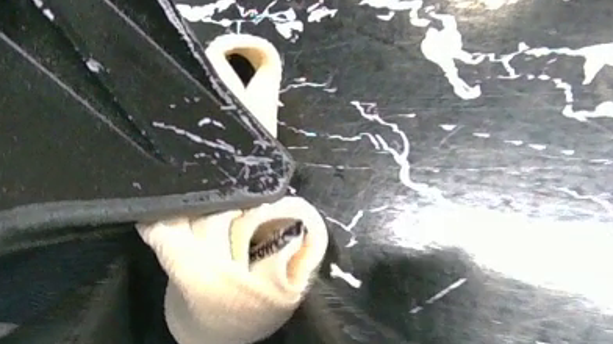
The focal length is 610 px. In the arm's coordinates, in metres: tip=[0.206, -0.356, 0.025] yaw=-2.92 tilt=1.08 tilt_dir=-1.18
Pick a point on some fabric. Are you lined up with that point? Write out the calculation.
Fabric: pixel (238, 266)
Spot straight below the gripper: (213, 281)
Offset right in the picture ≈ 0.014 m
Offset up in the picture ≈ 0.002 m
Picture right, in the arm's axes = (cos(yaw), sin(yaw)) = (cos(-2.92), sin(-2.92)) = (-0.976, -0.220)
Picture up, in the arm's axes = (-sin(yaw), cos(yaw)) = (0.220, -0.976)
Move = offset right · picture right + offset up · picture up = 0.014 · (-0.976, -0.220) + 0.002 · (0.220, -0.976) = (-0.013, -0.005) m
New position = tip + move = (0.206, -0.356) + (-0.013, -0.005) = (0.193, -0.361) m
Length of the move = √((-0.013)² + (-0.005)²) = 0.014 m
Lined up (within 0.02 m)? 0.014 < 0.02, so yes
